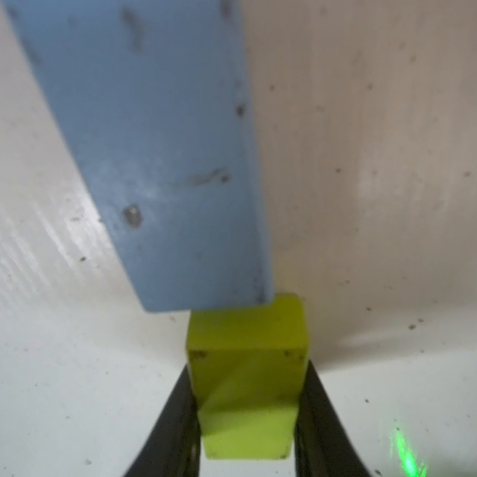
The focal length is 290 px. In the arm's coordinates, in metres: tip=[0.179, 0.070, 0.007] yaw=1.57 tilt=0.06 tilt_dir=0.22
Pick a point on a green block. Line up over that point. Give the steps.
Green block: pixel (248, 414)
Where the gripper would land: (243, 380)
Gap right in the picture ≈ 0.001 m
Gap up in the picture ≈ 0.005 m (as if seen from straight overhead; perspective puts the point's pixel below the landing spot)
Picture right, in the arm's axes = (cos(yaw), sin(yaw)) = (cos(1.57), sin(1.57)) = (0.001, 1.000)
Picture up, in the arm's axes = (-sin(yaw), cos(yaw)) = (-1.000, 0.001)
Move = gap right * picture right + gap up * picture up = 0.001 * (0.001, 1.000) + 0.005 * (-1.000, 0.001) = (-0.005, 0.001) m
Goal = tip + move = (0.179, 0.070) + (-0.005, 0.001) = (0.174, 0.071) m
Length of the move = sqrt((-0.005)^2 + 0.001^2) = 0.005 m
Lined up to begin with (within 0.02 m)? 0.005 < 0.02, so yes
